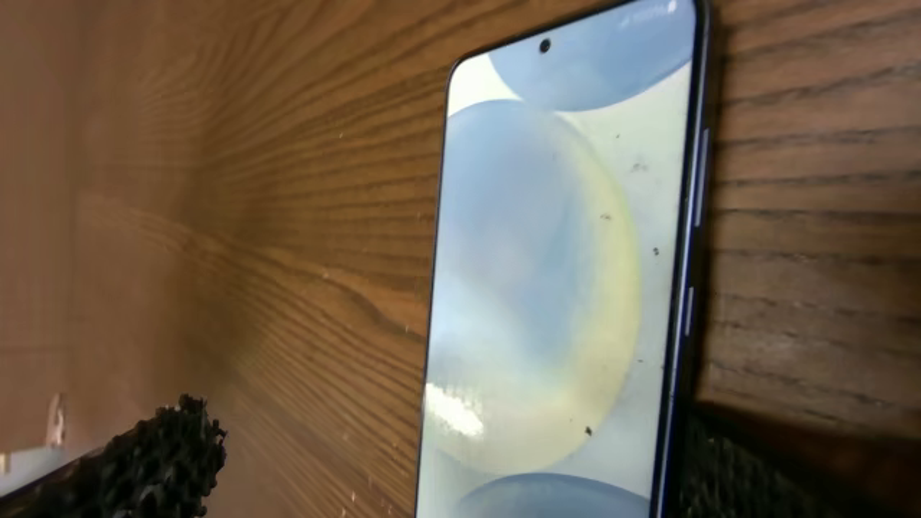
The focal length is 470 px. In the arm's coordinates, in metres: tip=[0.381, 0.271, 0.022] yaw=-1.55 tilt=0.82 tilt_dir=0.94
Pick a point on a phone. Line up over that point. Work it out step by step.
Phone: pixel (573, 187)
Spot straight below the gripper: (532, 398)
Error right in the image ≈ 0.011 m
Error up in the image ≈ 0.052 m
Image right, in the arm's axes = (cos(yaw), sin(yaw)) = (cos(-1.55), sin(-1.55)) = (0.021, -1.000)
Image up, in the arm's axes = (-sin(yaw), cos(yaw)) = (1.000, 0.021)
Move = error right × image right + error up × image up = 0.011 × (0.021, -1.000) + 0.052 × (1.000, 0.021) = (0.052, -0.010) m
Goal = tip + move = (0.381, 0.271) + (0.052, -0.010) = (0.433, 0.261) m
Length of the move = √(0.052² + (-0.010)²) = 0.053 m
Lined up before moving (within 0.02 m)? 0.053 ≥ 0.02, so no
